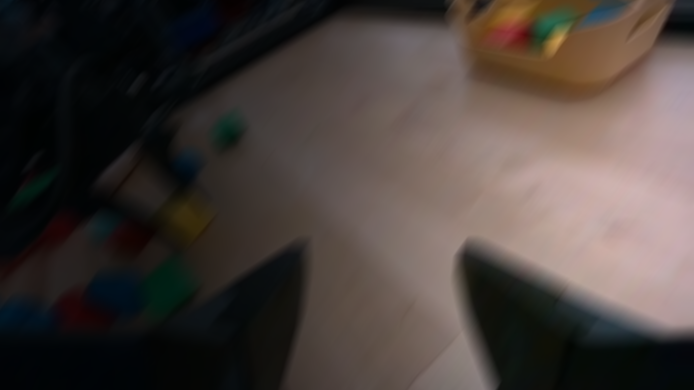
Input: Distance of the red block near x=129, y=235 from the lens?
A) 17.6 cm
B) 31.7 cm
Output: B
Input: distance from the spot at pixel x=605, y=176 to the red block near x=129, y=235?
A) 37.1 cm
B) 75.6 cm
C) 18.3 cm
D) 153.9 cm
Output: A
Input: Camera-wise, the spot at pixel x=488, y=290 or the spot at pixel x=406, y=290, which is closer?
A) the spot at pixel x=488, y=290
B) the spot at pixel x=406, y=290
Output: A
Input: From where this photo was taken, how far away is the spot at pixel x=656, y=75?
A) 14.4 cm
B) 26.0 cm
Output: B
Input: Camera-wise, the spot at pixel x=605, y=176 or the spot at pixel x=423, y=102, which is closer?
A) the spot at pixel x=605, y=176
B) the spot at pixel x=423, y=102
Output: A
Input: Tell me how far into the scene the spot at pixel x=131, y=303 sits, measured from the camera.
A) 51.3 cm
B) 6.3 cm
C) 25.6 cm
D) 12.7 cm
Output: C
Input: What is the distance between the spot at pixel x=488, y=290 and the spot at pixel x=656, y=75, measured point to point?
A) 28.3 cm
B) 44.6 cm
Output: A
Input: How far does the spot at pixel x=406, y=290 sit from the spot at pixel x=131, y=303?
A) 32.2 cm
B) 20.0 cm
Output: B
